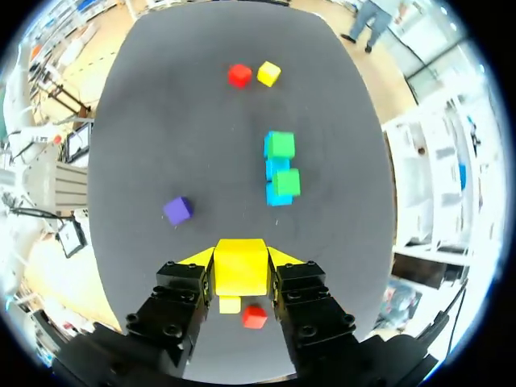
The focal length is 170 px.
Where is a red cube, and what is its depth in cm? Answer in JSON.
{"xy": [239, 76], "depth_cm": 24.5}
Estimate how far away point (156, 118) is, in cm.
25.0
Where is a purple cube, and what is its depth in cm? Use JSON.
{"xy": [178, 210], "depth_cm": 21.5}
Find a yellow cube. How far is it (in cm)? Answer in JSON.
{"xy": [269, 72], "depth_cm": 25.4}
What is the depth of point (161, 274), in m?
0.064
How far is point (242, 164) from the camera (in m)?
0.263
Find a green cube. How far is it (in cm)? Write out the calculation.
Position in the image: (285, 181)
Endpoints: (272, 182), (299, 182)
Apparent span = 299 - 272 = 27 px
True span ≈ 3.4 cm
Depth = focal length × true span / apparent span = 170 × 3.4 / 27 = 21.4 cm
